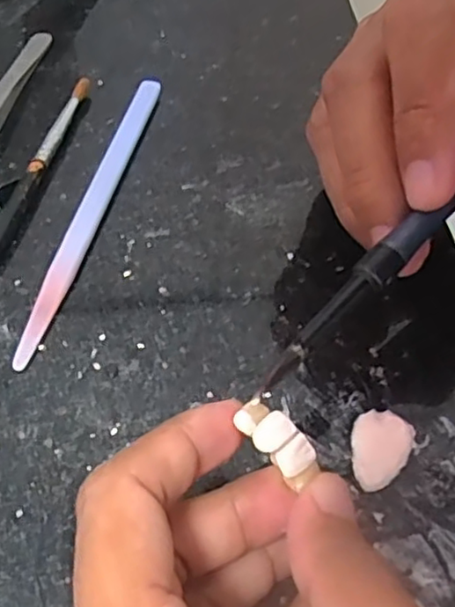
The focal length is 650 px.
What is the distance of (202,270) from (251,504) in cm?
9.3

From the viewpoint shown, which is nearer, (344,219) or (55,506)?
(55,506)

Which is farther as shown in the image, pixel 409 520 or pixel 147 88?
pixel 147 88

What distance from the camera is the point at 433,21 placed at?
0.518 feet

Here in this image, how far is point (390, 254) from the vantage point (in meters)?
0.17

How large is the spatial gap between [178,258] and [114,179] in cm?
4.4

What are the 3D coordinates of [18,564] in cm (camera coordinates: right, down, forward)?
(-5.5, 6.9, 16.4)

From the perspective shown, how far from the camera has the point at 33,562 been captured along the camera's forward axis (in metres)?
0.17

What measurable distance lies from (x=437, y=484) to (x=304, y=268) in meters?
0.08

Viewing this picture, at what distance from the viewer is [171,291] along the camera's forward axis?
0.22 m

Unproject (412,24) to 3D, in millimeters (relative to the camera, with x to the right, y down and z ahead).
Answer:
(42, -65, 161)

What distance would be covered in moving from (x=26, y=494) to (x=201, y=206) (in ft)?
0.39

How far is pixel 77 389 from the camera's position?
0.19m

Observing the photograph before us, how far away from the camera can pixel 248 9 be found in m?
0.32

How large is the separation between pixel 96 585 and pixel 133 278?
0.406ft

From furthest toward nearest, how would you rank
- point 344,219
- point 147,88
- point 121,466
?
1. point 147,88
2. point 344,219
3. point 121,466

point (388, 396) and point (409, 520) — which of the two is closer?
point (409, 520)

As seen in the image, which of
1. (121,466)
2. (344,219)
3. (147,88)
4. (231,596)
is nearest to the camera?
(121,466)

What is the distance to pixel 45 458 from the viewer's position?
181mm

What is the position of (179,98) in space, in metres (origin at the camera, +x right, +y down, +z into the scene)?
(-0.021, -0.085, 0.274)

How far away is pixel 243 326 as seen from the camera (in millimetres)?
212

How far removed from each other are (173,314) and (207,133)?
0.09 m

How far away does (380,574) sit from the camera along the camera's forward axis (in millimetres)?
131
